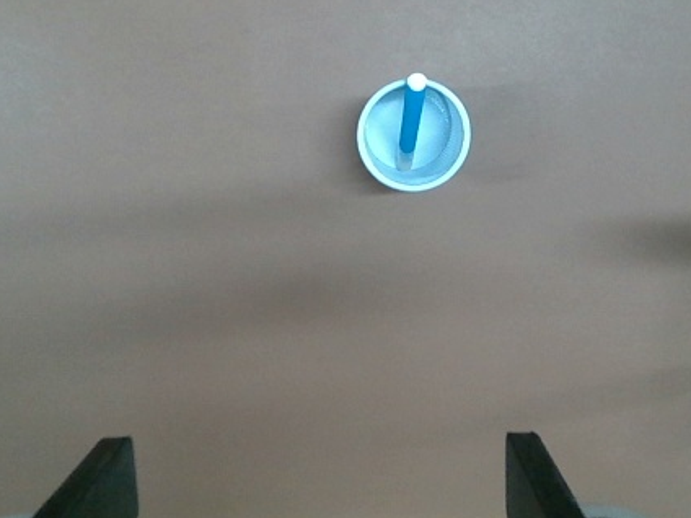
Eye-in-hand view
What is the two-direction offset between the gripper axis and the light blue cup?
8.0 centimetres to the right, then 5.9 centimetres up.
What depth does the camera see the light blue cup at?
About 53.3 centimetres.
